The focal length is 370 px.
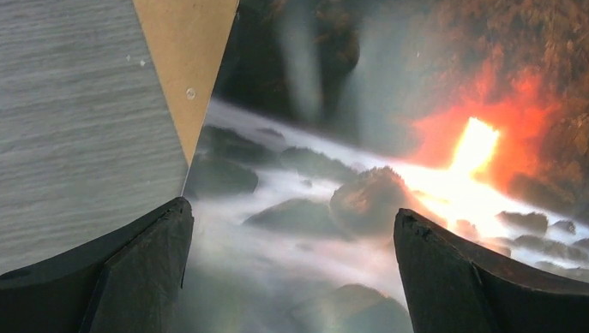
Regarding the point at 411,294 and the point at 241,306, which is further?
the point at 241,306

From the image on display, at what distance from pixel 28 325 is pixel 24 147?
0.165 m

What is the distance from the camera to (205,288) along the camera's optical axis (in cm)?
23.3

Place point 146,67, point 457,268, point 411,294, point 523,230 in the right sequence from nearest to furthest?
point 457,268 < point 411,294 < point 146,67 < point 523,230

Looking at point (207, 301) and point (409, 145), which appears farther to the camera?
point (207, 301)

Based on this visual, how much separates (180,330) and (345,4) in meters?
0.222

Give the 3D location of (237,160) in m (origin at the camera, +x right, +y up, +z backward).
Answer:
(-0.031, 0.003, -0.204)

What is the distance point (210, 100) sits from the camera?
19.0cm

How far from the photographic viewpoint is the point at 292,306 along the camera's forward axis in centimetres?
24.3

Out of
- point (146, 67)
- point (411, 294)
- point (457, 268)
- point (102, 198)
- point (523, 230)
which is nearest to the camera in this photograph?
point (457, 268)

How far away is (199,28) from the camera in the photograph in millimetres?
177

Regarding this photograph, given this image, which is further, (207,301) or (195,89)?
(207,301)

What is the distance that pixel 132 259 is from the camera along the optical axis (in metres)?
0.097

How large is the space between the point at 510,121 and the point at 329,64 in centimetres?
11.0

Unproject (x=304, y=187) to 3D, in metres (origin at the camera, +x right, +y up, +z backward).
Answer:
(0.006, -0.012, -0.213)

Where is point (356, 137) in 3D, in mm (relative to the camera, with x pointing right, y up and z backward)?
(34, 16, -204)

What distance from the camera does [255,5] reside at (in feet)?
0.575

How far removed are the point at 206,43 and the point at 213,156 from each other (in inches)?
2.30

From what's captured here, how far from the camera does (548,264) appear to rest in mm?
248

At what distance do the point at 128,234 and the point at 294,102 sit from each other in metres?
0.113

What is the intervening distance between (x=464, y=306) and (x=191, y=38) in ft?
0.523

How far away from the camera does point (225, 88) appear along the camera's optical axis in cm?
18.9

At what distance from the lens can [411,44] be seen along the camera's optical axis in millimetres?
188
